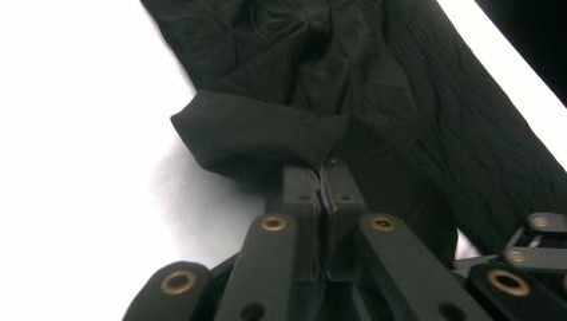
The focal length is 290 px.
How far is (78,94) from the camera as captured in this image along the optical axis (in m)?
0.140

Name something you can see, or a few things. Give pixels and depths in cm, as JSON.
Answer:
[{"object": "cloth", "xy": [268, 134], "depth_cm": 11.2}]

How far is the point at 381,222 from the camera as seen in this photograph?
0.240 ft

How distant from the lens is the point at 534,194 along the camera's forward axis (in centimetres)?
27.6

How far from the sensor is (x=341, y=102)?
0.216m

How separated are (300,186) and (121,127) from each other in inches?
4.06

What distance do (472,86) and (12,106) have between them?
1.258 feet

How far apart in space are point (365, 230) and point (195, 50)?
158 mm

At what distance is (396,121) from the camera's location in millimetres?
236

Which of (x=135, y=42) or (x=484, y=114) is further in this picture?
(x=484, y=114)

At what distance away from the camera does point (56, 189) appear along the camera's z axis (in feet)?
0.392

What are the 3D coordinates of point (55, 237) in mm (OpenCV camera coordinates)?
(-89, 30, 112)

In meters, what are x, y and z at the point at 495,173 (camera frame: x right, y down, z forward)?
(0.197, 0.012, 0.267)

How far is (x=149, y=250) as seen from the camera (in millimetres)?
124

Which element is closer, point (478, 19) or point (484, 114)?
point (484, 114)

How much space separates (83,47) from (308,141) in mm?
131

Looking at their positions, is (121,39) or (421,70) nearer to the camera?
(121,39)

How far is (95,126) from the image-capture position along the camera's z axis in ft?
0.449
